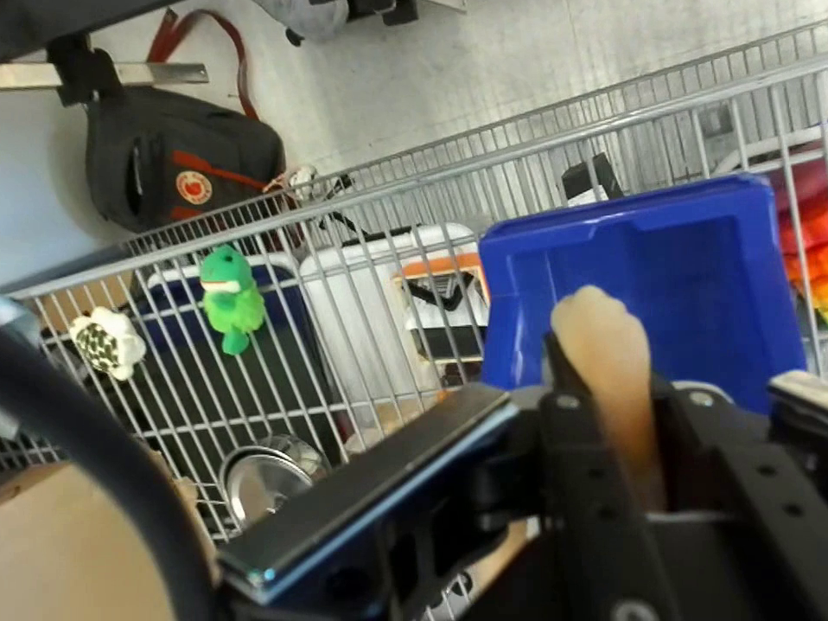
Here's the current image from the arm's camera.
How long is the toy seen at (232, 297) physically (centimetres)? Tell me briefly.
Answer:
The span of the toy seen at (232, 297) along its longest direction is 7.1 centimetres.
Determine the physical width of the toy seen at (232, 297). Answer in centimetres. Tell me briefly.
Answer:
Edge to edge, the toy seen at (232, 297) spans 3.8 centimetres.
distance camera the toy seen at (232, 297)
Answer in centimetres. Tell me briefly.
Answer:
In camera coordinates, the toy seen at (232, 297) has a depth of 44.8 centimetres.
